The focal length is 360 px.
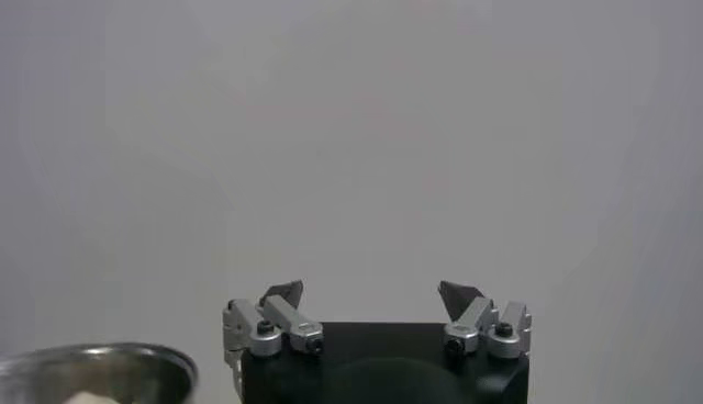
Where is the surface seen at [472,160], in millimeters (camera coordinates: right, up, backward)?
(151, 55, -464)

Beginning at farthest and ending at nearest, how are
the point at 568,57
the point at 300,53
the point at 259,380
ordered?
the point at 300,53 > the point at 568,57 > the point at 259,380

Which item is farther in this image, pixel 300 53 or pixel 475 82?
pixel 300 53

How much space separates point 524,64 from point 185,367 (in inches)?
21.12

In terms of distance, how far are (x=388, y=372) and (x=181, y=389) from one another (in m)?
0.339

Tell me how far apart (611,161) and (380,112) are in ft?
0.954

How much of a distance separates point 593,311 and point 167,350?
499mm

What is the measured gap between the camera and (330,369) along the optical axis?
13.4 centimetres

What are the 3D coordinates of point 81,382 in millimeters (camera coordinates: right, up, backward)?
(-315, -206, -410)

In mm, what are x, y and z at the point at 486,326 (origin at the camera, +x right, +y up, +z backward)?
(62, -58, -169)

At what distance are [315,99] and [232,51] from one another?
178 mm

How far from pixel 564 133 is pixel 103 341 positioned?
823 millimetres

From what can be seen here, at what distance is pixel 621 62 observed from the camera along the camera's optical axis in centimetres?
43.4

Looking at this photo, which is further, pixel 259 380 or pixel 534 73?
pixel 534 73

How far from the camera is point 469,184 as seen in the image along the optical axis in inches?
18.25

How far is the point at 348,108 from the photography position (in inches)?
20.54

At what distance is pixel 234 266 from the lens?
58.3 centimetres

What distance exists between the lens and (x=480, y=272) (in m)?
0.459

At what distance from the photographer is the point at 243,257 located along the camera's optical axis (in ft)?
1.896

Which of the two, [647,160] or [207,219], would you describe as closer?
[647,160]

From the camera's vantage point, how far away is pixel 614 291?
0.416m

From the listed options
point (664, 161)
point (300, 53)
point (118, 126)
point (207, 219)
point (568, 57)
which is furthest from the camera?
point (118, 126)

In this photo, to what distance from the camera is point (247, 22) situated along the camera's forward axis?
0.580m
